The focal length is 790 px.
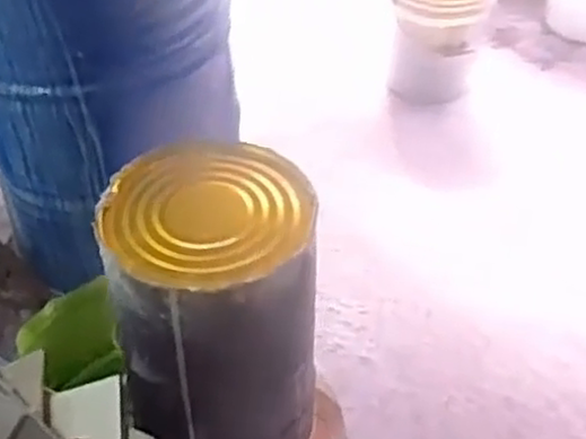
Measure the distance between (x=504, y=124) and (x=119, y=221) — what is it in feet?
5.950

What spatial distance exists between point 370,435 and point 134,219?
0.932m

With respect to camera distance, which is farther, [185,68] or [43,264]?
[43,264]

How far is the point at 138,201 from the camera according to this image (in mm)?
995

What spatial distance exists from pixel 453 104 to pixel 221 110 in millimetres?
1158

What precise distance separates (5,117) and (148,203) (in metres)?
0.548

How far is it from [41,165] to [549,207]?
1595mm

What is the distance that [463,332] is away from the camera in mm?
1855

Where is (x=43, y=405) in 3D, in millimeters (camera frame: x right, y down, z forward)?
(-376, 282, 1157)

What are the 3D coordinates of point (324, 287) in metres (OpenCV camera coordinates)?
(0.072, 0.167, 1.999)

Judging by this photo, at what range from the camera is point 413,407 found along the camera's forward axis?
5.503 feet

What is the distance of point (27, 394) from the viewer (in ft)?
3.818

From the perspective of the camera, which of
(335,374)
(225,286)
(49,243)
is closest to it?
(225,286)

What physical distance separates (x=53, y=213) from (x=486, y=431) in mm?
970

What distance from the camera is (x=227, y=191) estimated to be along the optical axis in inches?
39.36

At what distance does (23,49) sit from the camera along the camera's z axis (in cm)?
126.7

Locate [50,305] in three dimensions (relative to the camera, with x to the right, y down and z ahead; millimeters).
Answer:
(-477, 170, 1505)

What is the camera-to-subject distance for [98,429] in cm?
110.8

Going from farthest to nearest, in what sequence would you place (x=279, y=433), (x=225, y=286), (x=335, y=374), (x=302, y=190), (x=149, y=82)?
(x=335, y=374) > (x=149, y=82) > (x=279, y=433) > (x=302, y=190) > (x=225, y=286)

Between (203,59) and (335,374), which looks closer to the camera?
(203,59)

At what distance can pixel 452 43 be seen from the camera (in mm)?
2465

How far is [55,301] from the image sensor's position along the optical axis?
152.5cm

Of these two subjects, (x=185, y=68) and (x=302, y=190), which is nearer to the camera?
(x=302, y=190)
